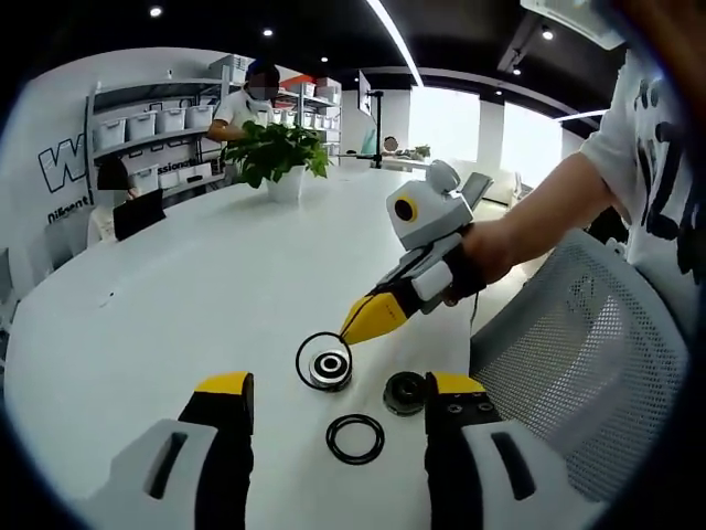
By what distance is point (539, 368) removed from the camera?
0.509ft

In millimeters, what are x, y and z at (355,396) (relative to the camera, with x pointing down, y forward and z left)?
(121, 199, -6)

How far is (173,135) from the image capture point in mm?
1371

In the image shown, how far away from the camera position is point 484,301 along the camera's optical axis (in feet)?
5.269

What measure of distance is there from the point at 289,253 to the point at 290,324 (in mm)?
198

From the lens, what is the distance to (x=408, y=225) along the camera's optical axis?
0.230m

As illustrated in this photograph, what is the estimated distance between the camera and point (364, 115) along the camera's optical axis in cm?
449.4

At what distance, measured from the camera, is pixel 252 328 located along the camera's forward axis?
270 mm

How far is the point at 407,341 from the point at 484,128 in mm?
5449

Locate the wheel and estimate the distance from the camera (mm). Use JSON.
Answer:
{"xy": [329, 366], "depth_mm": 207}

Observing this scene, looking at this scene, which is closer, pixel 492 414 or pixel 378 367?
pixel 492 414

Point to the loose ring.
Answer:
(355, 438)

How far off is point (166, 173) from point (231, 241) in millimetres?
2123

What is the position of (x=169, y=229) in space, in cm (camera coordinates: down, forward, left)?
(-13.0, 58.5, 58.3)

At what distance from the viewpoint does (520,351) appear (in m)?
0.193

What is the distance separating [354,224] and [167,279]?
457mm

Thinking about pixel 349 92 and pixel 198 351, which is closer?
pixel 198 351

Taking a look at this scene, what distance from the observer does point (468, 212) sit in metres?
0.204

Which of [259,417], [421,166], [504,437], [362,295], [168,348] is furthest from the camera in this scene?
[421,166]
